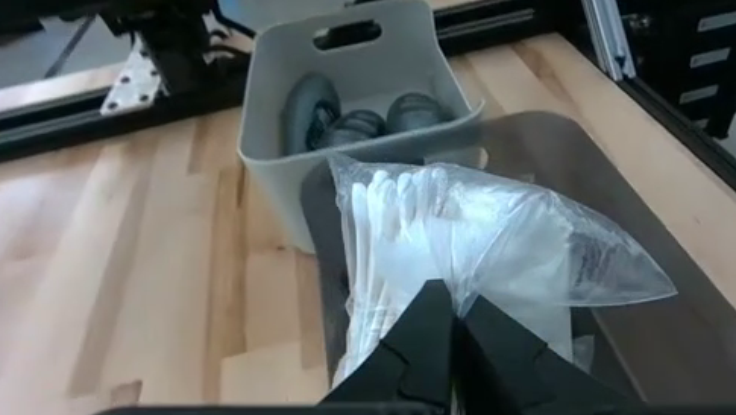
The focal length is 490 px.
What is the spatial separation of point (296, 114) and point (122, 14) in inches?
7.33

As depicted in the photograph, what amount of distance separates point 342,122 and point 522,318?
26.5 cm

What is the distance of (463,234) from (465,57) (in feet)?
1.28

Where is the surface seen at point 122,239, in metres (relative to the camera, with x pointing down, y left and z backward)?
(0.023, 0.176, -0.365)

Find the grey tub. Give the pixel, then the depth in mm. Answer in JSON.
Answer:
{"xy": [354, 84], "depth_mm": 413}

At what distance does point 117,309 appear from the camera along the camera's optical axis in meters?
0.32

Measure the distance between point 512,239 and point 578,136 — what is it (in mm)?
138

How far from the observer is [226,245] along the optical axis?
340 mm

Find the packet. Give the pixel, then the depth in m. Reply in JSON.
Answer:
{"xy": [498, 243], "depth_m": 0.116}

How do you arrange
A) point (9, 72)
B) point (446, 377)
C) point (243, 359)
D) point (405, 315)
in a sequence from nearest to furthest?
point (446, 377) → point (405, 315) → point (243, 359) → point (9, 72)

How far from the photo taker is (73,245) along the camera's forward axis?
371 millimetres

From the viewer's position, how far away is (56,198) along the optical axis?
1.386ft

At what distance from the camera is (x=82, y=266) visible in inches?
13.86

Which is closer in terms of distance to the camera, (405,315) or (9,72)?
(405,315)

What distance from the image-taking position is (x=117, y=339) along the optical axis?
0.973ft

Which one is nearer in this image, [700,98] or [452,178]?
[452,178]

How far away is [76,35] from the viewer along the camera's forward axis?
338.6 cm

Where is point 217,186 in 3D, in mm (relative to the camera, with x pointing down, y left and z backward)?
(-16, 116, -392)

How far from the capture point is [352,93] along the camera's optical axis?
0.41 meters
